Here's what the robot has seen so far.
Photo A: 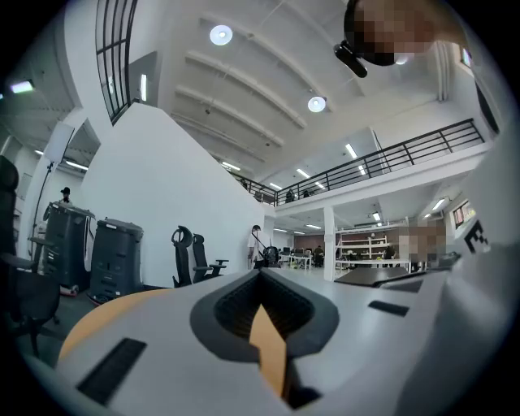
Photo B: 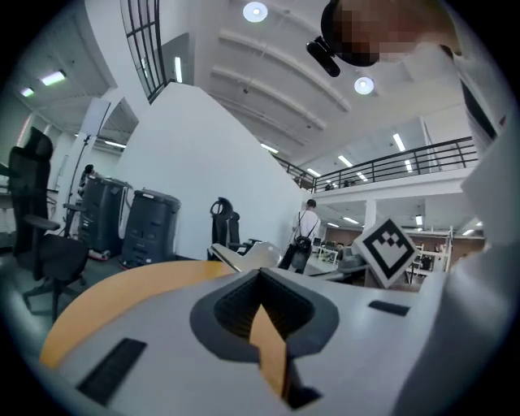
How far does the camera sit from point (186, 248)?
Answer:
1.96 m
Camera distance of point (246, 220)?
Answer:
2.50 m
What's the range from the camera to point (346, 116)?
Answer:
4.01 m
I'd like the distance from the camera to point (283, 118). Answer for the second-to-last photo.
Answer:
4.74 m
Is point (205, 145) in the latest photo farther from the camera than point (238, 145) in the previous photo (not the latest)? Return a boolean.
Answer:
False
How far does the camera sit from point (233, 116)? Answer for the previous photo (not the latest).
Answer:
4.45 m
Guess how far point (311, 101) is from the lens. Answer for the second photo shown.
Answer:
3.93 m
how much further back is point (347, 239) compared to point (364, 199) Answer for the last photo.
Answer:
3.56 m
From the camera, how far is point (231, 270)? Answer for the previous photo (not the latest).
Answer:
2.52 m
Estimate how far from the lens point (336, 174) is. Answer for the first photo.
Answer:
4.87 m
